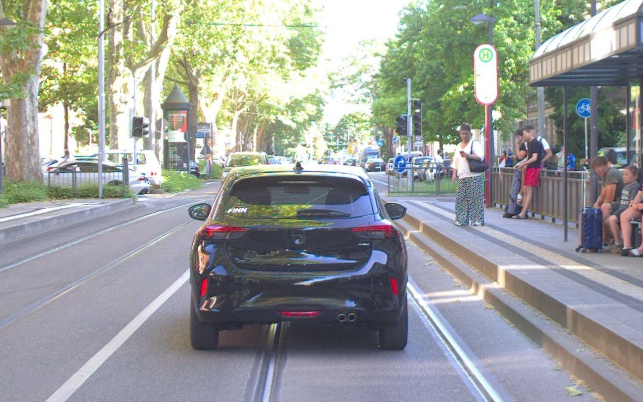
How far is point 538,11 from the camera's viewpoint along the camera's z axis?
75.6 m

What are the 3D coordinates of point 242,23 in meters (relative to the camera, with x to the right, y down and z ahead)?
(-3.26, -7.29, 70.94)

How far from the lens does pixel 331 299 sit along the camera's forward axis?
1252 cm

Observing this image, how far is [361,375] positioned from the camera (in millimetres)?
12102

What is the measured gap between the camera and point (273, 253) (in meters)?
12.7

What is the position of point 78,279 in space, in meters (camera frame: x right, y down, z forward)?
(-3.02, 0.97, 21.38)

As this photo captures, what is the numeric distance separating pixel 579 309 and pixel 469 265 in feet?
26.4

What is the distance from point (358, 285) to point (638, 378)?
2581mm

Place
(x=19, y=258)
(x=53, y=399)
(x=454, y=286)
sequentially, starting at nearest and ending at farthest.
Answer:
1. (x=53, y=399)
2. (x=454, y=286)
3. (x=19, y=258)

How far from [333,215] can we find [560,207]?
2028 cm

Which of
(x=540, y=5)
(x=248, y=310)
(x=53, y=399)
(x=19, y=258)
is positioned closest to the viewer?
(x=53, y=399)

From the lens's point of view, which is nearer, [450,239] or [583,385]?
[583,385]

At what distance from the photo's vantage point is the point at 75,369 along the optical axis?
39.9 ft

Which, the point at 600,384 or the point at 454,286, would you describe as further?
the point at 454,286

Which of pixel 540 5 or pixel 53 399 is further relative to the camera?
pixel 540 5

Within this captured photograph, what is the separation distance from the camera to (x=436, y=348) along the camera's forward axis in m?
13.6

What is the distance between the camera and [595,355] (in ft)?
38.7

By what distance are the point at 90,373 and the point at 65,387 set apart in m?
0.75

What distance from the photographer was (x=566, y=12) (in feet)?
251

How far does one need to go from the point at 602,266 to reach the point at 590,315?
18.8 feet

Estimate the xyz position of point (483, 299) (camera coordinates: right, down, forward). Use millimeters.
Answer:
(1681, 1013, 17864)

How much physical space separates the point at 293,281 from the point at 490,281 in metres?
6.56

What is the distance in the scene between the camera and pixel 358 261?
41.0 feet
